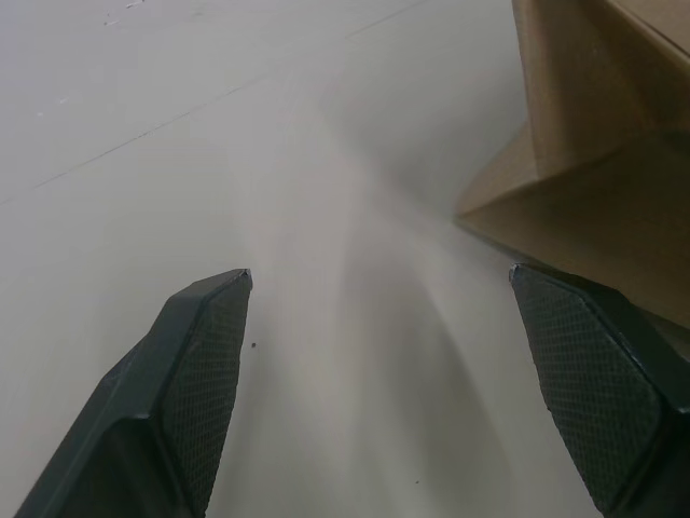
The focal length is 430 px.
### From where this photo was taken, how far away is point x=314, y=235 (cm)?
15.3 cm

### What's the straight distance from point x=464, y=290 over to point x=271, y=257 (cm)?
6.6 cm

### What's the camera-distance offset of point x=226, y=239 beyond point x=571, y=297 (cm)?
8.1 cm

